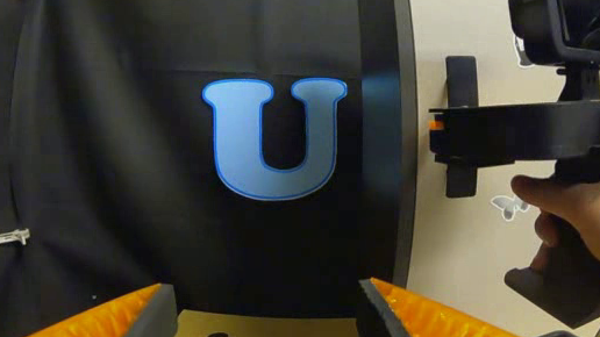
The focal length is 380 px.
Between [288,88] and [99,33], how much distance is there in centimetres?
50.2

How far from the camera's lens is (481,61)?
0.347m

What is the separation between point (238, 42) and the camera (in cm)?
79.1

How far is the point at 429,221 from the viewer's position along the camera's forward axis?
1.250 ft

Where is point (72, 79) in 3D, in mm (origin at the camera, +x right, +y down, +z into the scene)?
(-554, -231, 762)

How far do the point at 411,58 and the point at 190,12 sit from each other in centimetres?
63.1

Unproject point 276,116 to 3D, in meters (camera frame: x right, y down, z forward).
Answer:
(-0.052, -0.130, 0.817)

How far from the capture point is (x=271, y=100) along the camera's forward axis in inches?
31.91

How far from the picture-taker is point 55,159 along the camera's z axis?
78.5cm

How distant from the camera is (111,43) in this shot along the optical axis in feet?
2.537

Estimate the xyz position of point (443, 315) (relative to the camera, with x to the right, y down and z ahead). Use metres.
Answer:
(0.053, 0.062, 0.120)

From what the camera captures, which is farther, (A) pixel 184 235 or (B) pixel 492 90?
(A) pixel 184 235

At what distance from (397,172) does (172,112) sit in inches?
23.36

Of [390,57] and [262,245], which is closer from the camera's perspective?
[390,57]

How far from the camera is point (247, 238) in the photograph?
0.863m

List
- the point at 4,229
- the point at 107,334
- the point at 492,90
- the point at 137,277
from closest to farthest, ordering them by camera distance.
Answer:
the point at 107,334 < the point at 492,90 < the point at 4,229 < the point at 137,277

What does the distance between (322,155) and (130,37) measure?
21.95 inches

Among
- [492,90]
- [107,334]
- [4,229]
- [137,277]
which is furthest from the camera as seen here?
[137,277]

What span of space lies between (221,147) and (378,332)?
2.430 ft

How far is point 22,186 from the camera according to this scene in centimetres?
75.4

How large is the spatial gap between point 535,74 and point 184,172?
28.78 inches

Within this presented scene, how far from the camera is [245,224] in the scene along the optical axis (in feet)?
2.810

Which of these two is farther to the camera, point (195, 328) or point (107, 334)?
point (195, 328)
